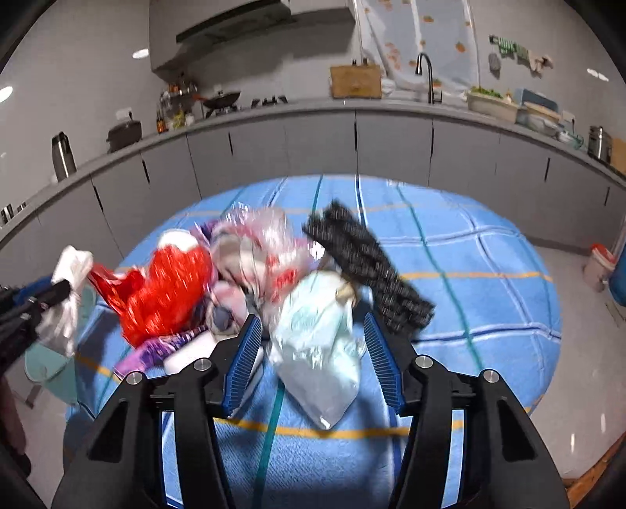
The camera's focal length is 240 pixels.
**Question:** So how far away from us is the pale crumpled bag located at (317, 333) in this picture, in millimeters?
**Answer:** 119 millimeters.

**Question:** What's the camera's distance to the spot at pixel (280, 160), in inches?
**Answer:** About 56.7 inches.

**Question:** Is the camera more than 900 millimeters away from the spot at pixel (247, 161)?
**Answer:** Yes

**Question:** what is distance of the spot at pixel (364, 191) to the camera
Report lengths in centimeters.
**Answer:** It's roughly 43.1 centimeters from the lens.

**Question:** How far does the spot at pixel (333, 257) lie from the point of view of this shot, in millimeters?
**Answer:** That's 171 millimeters.

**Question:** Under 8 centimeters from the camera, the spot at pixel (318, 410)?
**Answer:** No

